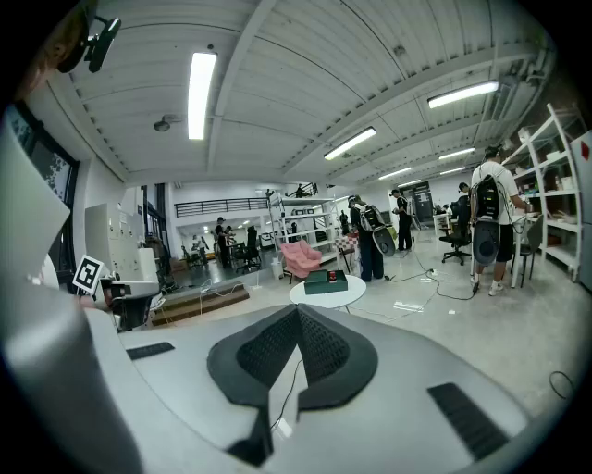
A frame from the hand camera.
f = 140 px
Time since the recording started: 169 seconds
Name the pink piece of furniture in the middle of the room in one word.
Chair
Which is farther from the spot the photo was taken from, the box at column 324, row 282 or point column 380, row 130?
point column 380, row 130
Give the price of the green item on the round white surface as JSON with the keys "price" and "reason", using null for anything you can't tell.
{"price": null, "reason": "The price can't be told from the photo."}
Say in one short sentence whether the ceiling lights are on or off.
The ceiling lights are on.
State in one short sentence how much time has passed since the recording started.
169 seconds have passed since the recording started.
